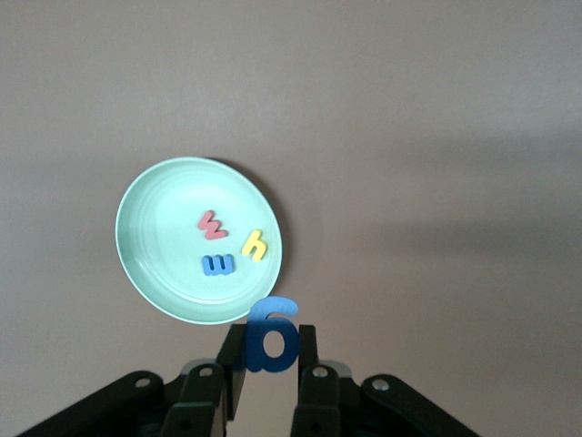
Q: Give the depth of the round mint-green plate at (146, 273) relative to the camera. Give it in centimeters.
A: Estimated at 43.5 cm.
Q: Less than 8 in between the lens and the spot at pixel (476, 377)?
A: no
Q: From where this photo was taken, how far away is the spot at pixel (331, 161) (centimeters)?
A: Estimated at 38.2 cm.
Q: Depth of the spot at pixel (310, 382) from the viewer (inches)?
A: 4.4 in from the camera.
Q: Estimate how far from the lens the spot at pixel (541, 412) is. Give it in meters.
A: I'd say 0.421 m.
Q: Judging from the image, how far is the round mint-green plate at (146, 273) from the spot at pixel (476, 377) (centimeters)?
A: I get 42.1 cm.
